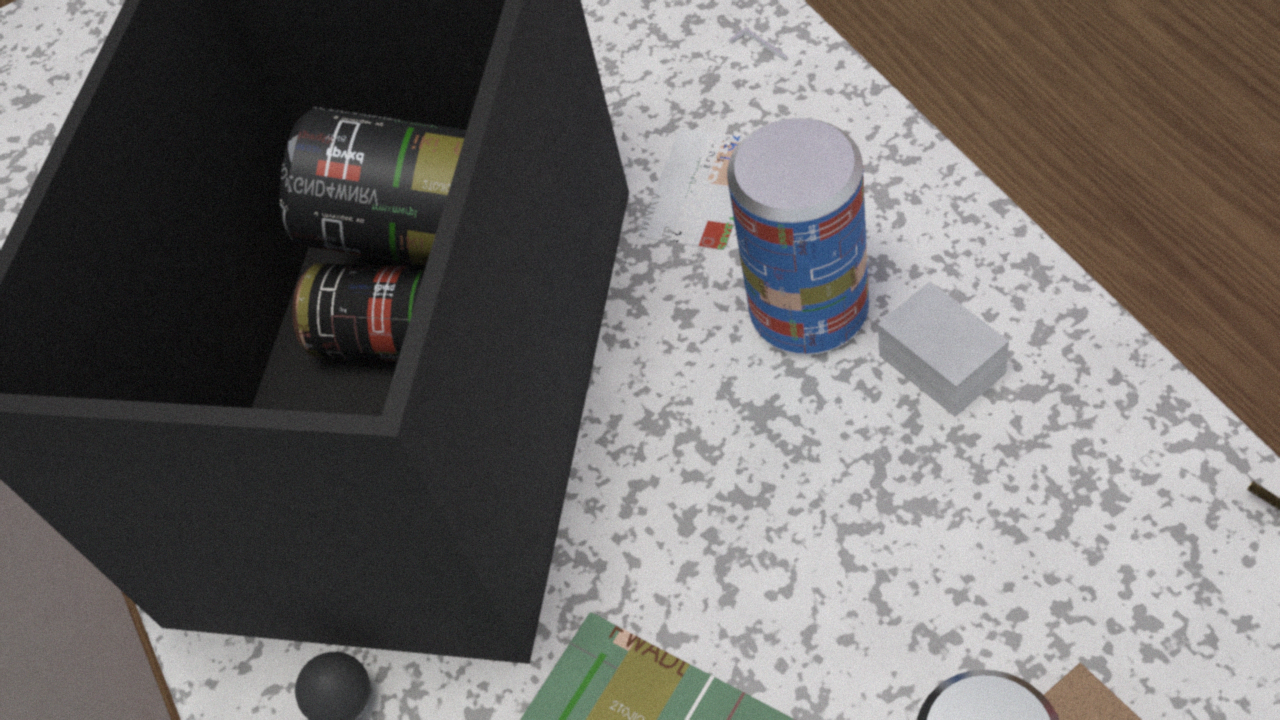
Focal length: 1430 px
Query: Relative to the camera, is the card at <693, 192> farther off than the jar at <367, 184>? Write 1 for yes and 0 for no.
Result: 1
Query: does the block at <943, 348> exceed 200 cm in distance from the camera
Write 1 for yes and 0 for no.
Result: 0
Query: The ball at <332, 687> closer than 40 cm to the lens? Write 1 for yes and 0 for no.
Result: 0
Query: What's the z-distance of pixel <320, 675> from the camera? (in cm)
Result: 67.6 cm
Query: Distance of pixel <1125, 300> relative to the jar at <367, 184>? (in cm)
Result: 108.2 cm
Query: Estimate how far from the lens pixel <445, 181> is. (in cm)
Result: 73.1 cm
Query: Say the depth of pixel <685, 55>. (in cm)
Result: 91.7 cm
